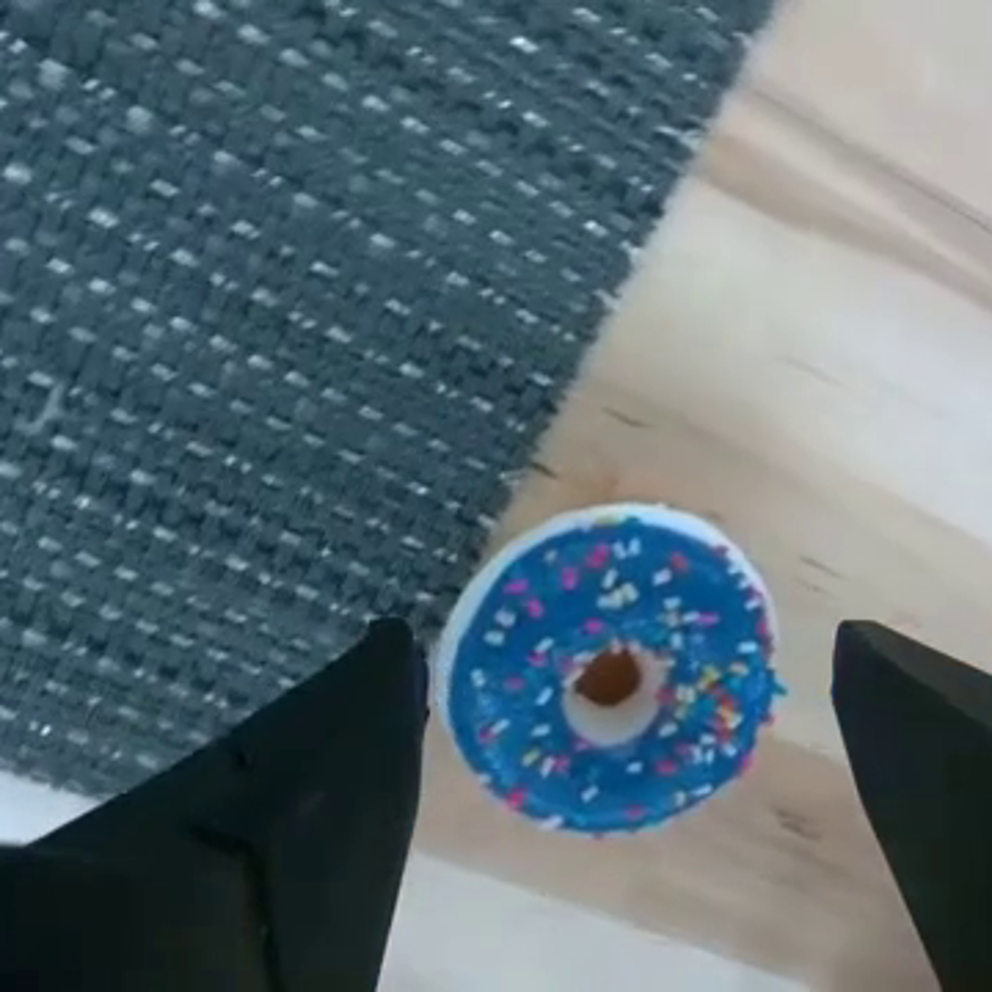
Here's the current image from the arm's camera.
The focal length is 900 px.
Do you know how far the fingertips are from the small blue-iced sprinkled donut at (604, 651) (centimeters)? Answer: 1.6 centimeters
